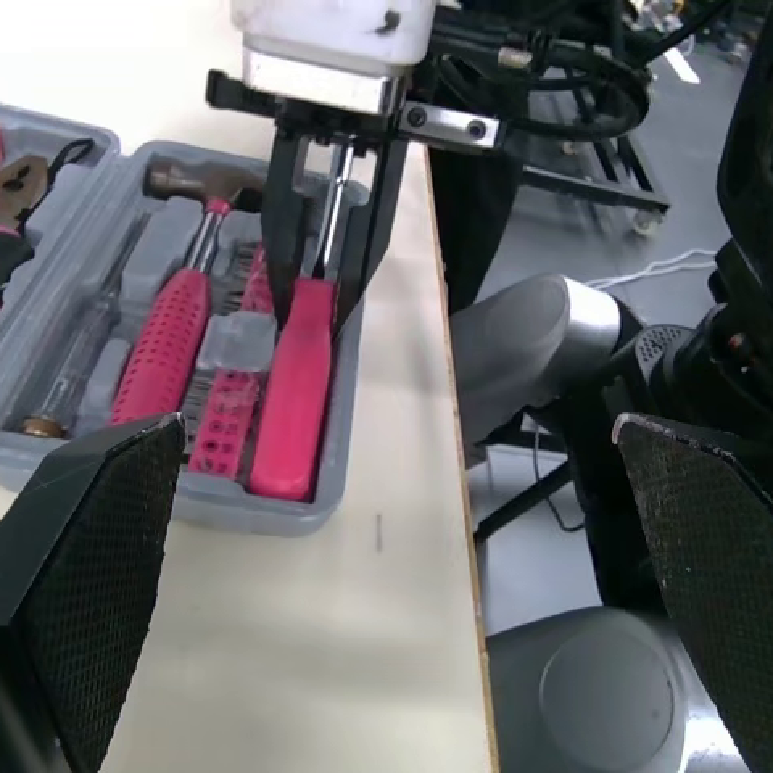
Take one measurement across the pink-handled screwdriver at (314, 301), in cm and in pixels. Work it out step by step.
Real size ≈ 12.3 cm
Edges: (278, 497), (344, 148)
Size in the image = sqrt((344 - 278)^2 + (497 - 148)^2) = 355 px
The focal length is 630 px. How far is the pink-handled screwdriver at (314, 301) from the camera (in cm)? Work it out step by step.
Depth = focal length * real size / size in the image = 630 * 12.3 / 355 = 21.8 cm
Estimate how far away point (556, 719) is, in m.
0.260
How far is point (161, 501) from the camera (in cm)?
9.0
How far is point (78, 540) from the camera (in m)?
0.064
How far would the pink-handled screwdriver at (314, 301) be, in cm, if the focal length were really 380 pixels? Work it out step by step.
Depth = focal length * real size / size in the image = 380 * 12.3 / 355 = 13.2 cm
